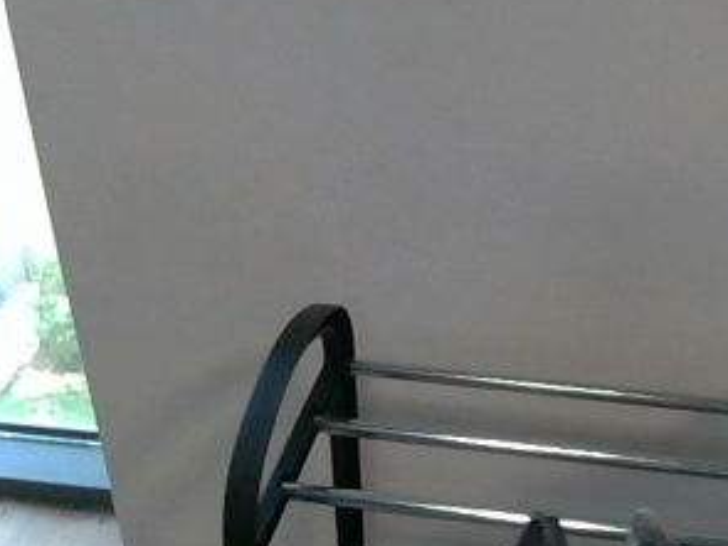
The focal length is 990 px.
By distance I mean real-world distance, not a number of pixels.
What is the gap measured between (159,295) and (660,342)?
30.8cm

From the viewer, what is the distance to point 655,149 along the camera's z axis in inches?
20.41

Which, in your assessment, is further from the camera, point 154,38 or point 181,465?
point 181,465

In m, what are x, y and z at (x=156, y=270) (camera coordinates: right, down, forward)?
(-0.124, -0.001, 0.622)

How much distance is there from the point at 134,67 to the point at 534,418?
1.010 feet

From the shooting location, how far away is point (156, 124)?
0.58 meters

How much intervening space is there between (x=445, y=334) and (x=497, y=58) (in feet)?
0.56

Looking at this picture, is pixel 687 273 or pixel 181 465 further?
pixel 181 465

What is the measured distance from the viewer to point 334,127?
21.86 inches

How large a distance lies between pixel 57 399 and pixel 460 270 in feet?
3.17

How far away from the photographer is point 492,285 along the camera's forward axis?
0.58 m

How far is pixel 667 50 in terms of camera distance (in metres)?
0.49

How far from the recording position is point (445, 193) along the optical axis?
1.832 feet

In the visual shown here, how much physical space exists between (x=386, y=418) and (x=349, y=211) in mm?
141

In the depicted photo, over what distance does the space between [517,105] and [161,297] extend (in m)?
0.25

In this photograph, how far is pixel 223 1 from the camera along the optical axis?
537 mm

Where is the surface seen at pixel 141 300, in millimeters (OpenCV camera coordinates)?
(-136, 18, 635)

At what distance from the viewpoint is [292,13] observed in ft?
1.74

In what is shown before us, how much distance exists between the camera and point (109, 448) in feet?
2.30

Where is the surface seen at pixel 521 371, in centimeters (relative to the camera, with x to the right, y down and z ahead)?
(9.8, 6.1, 59.9)
